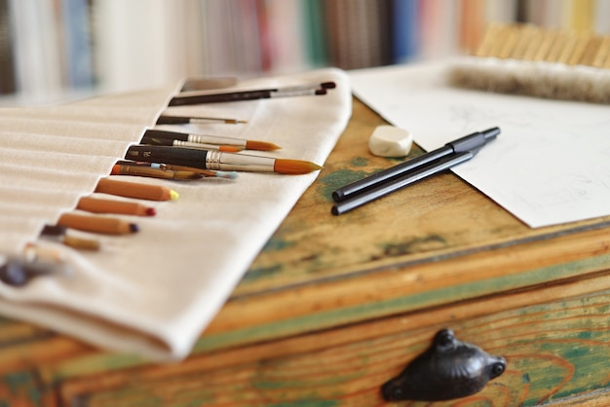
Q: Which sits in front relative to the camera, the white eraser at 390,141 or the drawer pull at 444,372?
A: The drawer pull
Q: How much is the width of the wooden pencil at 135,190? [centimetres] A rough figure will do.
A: About 1 cm
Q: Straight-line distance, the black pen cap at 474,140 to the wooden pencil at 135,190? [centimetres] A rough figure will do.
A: About 24 cm
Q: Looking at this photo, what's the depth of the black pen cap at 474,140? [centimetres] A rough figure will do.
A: About 72 cm
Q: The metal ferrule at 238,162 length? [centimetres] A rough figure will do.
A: About 4 cm
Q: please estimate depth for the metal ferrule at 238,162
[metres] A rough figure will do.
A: About 0.67 m
